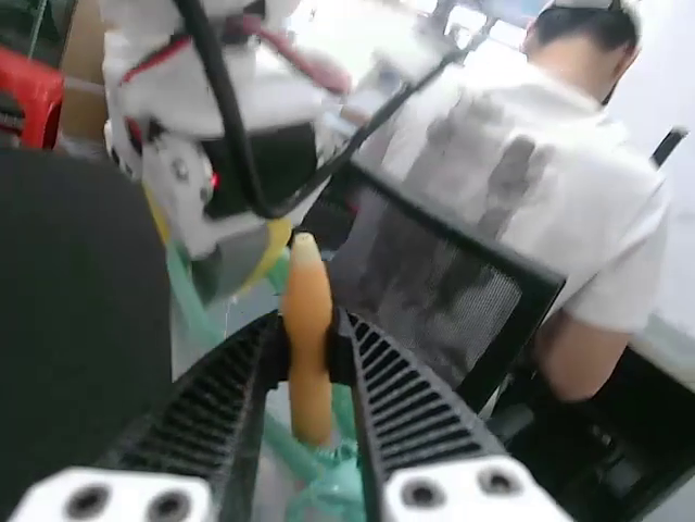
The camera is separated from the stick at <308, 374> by 12.9 cm.
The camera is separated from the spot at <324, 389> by 13.2 cm.
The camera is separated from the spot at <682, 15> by 168.4 cm.
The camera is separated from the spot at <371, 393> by 9.9 cm.
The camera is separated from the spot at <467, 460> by 8.2 cm.
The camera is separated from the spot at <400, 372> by 10.4 cm.
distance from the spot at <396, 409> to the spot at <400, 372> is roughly 1.1 cm
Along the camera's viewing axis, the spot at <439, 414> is 9.2 cm out.
